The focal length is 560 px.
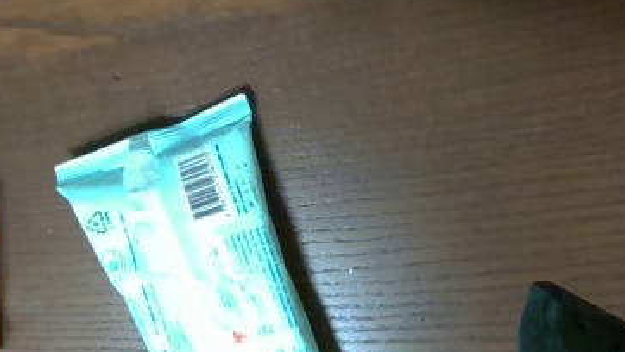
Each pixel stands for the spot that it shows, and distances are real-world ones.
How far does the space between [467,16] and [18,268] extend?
21.6cm

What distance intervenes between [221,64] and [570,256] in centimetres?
14.6

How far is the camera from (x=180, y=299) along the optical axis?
209 millimetres

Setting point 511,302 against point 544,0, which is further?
point 511,302

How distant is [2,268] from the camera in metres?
0.243

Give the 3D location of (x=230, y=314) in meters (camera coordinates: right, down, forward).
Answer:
(-0.031, 0.052, 0.212)

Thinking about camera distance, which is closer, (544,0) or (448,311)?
(544,0)

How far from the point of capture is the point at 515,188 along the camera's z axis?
21.6 cm

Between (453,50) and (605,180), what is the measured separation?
69 millimetres

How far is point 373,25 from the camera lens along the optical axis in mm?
209

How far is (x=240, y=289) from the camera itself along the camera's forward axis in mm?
211

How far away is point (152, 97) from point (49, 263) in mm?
91

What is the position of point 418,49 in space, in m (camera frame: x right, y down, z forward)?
(0.038, -0.047, 0.209)

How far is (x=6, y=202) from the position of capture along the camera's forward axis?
0.237 meters

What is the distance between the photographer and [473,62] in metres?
0.209

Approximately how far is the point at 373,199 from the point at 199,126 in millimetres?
73

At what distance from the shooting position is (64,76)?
0.223 meters

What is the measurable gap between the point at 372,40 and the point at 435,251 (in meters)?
0.083

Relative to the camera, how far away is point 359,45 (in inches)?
8.31

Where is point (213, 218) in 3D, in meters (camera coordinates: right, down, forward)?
(-0.038, 0.016, 0.208)
